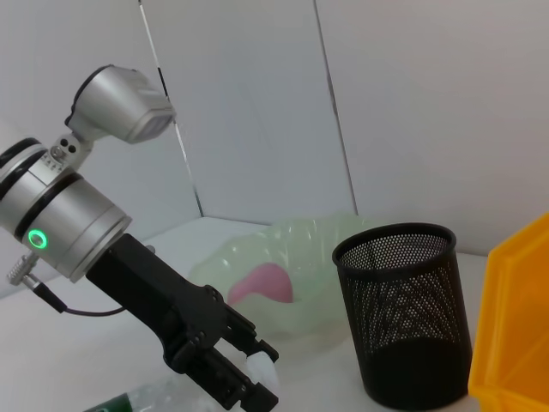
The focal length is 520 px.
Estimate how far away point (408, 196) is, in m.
0.602
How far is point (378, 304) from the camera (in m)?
0.324
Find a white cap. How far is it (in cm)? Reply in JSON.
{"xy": [263, 371], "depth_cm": 34.5}
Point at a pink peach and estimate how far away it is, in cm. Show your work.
Pixel: (262, 282)
Opposite edges: (234, 284), (290, 282)
Size in pixels = √((290 − 234)² + (284 − 282)²) = 56 px
Actual size ≈ 5.5 cm
Distance = focal length × actual size / size in pixels = 520 × 5.5 / 56 = 51.1 cm
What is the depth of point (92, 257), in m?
0.310
